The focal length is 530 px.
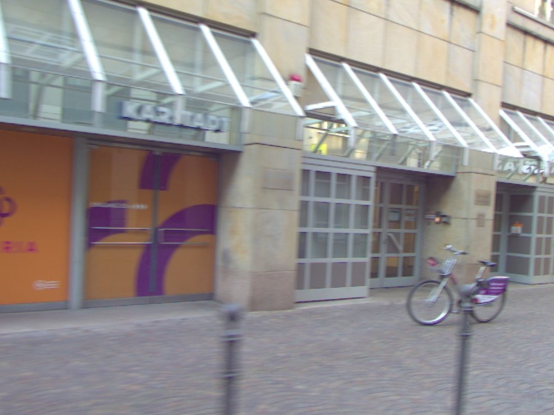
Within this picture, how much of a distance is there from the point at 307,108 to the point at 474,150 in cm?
425

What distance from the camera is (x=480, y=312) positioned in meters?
8.16

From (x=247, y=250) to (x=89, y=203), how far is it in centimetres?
231

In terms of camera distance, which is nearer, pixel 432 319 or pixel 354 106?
pixel 432 319

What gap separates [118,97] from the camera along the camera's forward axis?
21.9 feet

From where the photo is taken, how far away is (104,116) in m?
6.68

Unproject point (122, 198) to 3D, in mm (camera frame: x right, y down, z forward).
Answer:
(-2230, -124, 7605)

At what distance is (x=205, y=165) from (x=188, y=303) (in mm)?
2105

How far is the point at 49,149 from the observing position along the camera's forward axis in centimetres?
698

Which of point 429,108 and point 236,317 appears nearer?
point 236,317

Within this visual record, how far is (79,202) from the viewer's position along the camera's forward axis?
7209 mm

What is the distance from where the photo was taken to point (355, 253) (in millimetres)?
9500

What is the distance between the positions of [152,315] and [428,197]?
7003mm

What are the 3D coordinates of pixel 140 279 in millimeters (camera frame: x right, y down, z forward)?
(-2038, 1045, 7831)

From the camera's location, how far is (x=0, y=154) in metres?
6.64

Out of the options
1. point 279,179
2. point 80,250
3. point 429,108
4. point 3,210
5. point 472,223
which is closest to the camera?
point 3,210

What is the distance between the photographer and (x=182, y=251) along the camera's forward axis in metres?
8.24

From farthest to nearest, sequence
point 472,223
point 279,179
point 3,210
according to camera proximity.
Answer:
1. point 472,223
2. point 279,179
3. point 3,210

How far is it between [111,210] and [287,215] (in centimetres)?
260

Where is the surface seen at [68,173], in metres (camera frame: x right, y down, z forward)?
(-2.81, -0.44, 7.09)

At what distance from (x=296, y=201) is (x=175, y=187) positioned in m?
2.02

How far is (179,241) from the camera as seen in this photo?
8.21m

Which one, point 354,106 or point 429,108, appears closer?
point 354,106
